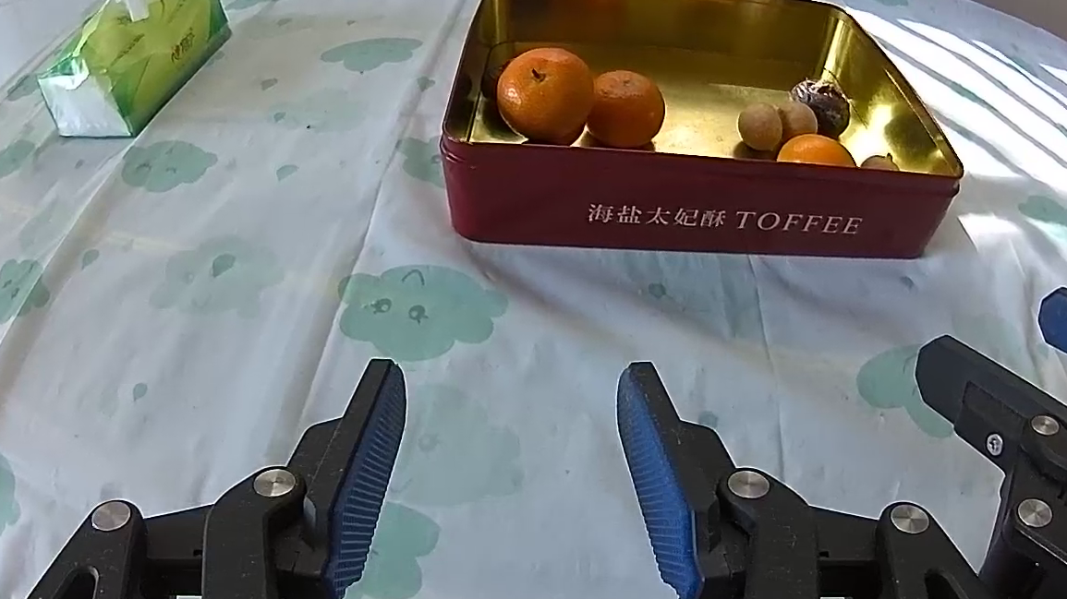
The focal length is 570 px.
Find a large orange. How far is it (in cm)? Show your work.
Location: (543, 90)
Endpoints: (496, 95), (593, 95)
Size in pixels = 593 - 496 = 97 px
Physical size: about 4.2 cm
Distance = focal length * physical size / size in pixels = 570 * 4.2 / 97 = 24.7 cm
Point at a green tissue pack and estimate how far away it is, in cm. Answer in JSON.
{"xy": [159, 28], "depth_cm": 32.7}
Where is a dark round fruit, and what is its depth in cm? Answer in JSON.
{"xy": [826, 99], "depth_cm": 27.7}
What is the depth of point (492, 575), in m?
0.149
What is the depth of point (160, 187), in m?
0.279
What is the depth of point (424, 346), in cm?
20.8
